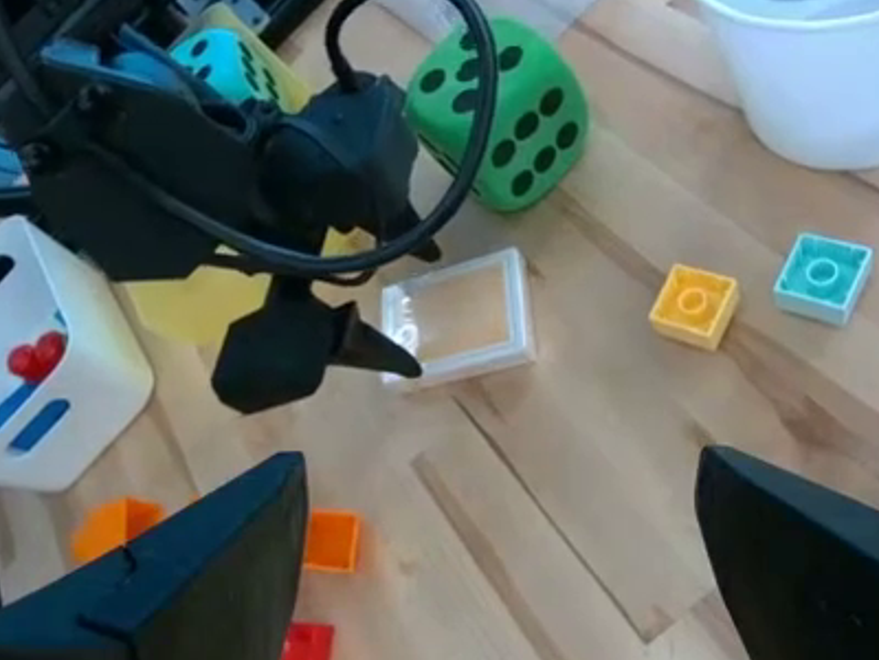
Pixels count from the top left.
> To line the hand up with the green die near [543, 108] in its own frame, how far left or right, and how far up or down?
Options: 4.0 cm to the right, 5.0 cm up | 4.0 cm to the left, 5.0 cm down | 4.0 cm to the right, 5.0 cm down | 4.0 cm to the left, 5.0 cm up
4.0 cm to the right, 5.0 cm up
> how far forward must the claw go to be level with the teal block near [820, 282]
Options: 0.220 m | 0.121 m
0.220 m
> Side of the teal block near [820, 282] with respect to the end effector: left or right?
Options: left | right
right
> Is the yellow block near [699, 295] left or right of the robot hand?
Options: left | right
right
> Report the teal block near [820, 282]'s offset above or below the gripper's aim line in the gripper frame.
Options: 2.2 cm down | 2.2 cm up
2.2 cm down
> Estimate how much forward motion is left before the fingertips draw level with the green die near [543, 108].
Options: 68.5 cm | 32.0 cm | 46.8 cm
32.0 cm
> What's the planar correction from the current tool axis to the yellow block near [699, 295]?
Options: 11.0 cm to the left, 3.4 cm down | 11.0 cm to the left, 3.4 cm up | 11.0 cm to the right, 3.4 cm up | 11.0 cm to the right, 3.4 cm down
11.0 cm to the right, 3.4 cm down
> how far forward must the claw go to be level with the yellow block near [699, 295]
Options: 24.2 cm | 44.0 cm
24.2 cm
